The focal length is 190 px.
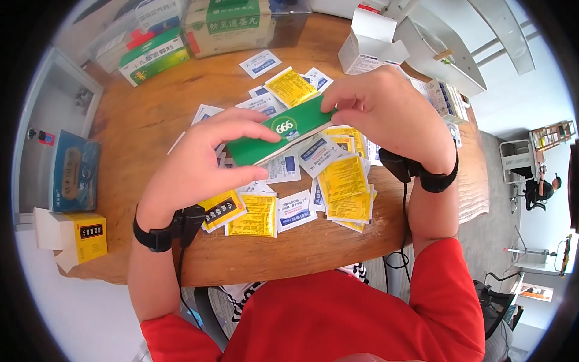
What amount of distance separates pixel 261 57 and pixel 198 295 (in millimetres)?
583

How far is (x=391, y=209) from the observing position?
0.32 meters

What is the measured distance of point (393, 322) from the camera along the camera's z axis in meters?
0.18

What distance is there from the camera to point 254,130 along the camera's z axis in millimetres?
185

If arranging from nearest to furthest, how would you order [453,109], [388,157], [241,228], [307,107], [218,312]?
[388,157] < [307,107] < [241,228] < [453,109] < [218,312]

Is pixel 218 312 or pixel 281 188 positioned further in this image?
pixel 218 312

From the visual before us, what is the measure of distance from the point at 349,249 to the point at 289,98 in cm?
28.3

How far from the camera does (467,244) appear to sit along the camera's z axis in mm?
1522

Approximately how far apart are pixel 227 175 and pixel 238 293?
420mm

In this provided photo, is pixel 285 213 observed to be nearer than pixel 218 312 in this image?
Yes

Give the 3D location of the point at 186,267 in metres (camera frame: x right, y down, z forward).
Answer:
(-0.179, 0.147, 0.262)

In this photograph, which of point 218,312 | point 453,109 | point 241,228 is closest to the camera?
point 241,228

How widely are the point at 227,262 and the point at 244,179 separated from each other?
164 millimetres

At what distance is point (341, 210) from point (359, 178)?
0.06m

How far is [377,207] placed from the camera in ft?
1.05

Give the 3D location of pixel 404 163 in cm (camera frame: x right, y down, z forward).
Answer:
(13.5, -2.2, 19.1)

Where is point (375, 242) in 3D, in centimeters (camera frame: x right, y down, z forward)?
(16.0, 11.6, 31.2)

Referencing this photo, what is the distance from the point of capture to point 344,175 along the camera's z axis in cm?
29.1

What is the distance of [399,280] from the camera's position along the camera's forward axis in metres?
0.44

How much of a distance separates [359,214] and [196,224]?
0.829 feet

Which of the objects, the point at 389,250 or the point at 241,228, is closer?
the point at 241,228

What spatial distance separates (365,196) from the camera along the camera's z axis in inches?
11.78

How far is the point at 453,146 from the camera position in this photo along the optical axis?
5.48 inches
